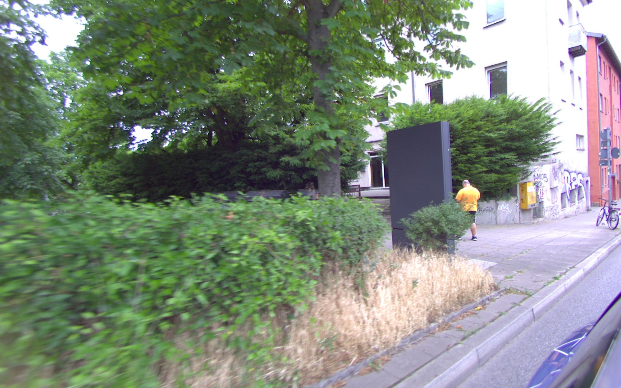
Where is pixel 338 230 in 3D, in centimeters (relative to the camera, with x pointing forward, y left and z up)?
(1079, -107, -131)

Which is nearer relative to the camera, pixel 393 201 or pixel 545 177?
pixel 393 201

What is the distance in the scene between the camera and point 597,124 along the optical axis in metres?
24.2

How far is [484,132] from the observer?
11.1 metres

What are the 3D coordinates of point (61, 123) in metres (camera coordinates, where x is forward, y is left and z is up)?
(9.96, 7.58, 2.00)

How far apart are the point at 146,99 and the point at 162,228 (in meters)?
9.26

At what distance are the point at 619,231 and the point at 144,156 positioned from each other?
55.9ft

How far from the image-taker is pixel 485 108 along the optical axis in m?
11.3

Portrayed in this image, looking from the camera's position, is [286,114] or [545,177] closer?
[286,114]

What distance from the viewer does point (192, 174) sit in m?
11.7

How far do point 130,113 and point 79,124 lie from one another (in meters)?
1.93

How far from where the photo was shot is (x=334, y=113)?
4.21m

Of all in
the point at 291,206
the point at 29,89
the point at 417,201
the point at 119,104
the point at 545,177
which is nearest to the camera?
the point at 291,206

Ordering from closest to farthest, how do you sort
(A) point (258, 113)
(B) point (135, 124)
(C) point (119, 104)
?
(A) point (258, 113) → (C) point (119, 104) → (B) point (135, 124)

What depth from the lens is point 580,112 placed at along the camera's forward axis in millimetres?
18015

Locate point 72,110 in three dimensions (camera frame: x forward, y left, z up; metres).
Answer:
(9.95, 7.26, 2.38)

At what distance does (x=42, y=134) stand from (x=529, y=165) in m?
25.3

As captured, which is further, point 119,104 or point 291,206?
point 119,104

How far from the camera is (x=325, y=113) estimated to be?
4.14 metres

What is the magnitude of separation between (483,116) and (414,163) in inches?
283

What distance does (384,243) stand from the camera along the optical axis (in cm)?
840

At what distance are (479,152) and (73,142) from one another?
13.0 metres

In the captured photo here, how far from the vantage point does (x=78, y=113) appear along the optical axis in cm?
996
